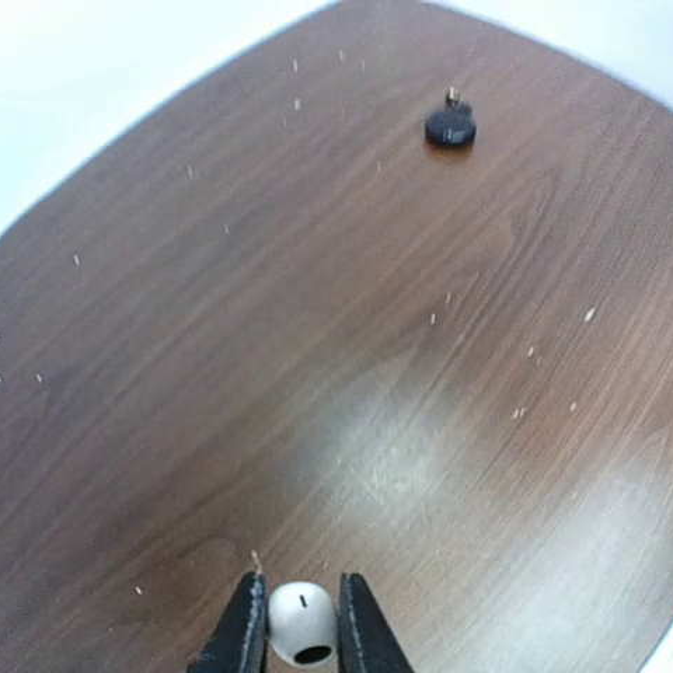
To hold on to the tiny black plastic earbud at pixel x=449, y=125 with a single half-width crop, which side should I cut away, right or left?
left
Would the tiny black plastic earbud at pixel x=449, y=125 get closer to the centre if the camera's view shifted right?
yes
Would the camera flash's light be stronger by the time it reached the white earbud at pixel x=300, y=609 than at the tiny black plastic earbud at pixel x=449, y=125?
yes
